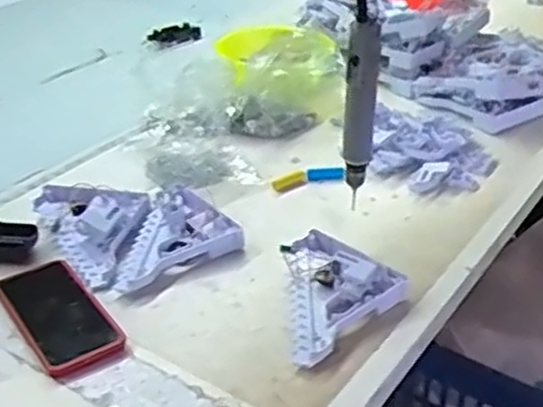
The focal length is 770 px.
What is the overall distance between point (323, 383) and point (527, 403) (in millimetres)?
555

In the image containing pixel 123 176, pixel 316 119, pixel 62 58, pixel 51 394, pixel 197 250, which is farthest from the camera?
pixel 62 58

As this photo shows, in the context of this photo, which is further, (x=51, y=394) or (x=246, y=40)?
(x=246, y=40)

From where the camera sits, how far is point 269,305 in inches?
30.78

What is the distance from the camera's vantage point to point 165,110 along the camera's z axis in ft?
3.393

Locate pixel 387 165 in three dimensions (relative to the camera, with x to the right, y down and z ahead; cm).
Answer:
(15.4, -5.0, 101.8)

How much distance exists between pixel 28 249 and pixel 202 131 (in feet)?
1.059

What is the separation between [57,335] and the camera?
70.7cm

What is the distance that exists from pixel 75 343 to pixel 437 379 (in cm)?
70.7

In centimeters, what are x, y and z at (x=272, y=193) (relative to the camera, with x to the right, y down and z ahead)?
(0.1, -1.3, 97.8)

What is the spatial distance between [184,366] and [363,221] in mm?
320

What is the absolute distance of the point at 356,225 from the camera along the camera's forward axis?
91.5 cm

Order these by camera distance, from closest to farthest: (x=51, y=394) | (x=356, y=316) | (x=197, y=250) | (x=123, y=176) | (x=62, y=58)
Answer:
(x=51, y=394)
(x=356, y=316)
(x=197, y=250)
(x=123, y=176)
(x=62, y=58)

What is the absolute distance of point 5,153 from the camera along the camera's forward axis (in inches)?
44.37

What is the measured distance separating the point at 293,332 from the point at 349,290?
2.97 inches

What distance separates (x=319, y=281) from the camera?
0.795 metres

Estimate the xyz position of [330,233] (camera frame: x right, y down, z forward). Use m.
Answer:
(0.065, 0.033, 0.855)

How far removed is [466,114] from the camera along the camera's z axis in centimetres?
113.9

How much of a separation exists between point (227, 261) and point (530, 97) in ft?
1.919

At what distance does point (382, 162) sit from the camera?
1022 millimetres

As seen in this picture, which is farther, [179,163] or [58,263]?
[179,163]

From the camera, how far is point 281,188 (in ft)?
3.227

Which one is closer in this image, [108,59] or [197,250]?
[197,250]
